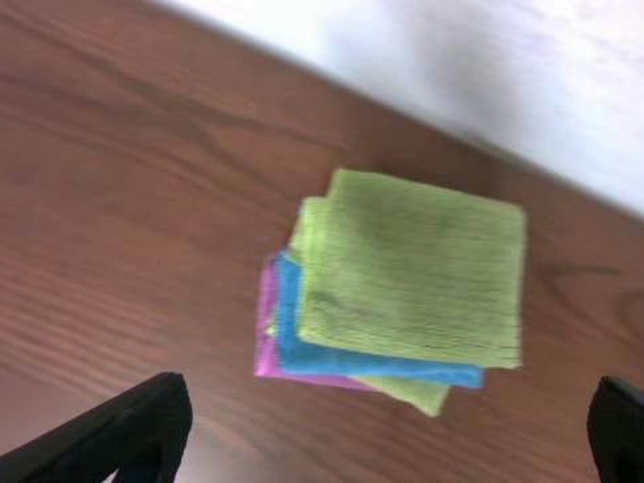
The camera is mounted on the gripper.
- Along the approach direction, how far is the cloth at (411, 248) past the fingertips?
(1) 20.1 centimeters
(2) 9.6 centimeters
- 1
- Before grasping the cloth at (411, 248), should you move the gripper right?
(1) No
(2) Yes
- 2
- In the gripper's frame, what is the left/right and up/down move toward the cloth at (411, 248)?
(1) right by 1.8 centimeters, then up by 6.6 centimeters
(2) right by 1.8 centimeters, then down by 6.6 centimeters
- 2
